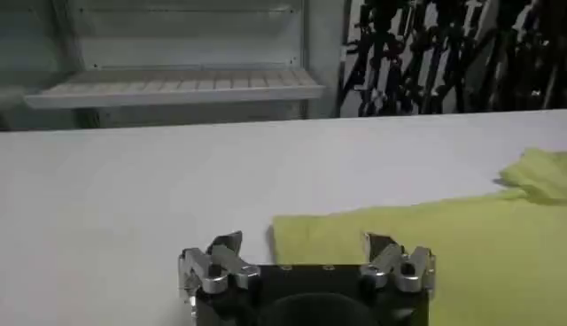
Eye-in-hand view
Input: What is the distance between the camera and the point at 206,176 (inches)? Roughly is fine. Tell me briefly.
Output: Depth: 14 inches.
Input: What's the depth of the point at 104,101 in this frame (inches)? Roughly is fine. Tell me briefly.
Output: Around 34 inches.
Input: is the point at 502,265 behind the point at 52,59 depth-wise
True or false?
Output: false
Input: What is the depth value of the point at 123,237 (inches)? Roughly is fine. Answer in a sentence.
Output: It's about 10 inches away.
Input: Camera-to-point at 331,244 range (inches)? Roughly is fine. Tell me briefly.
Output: Approximately 10 inches.
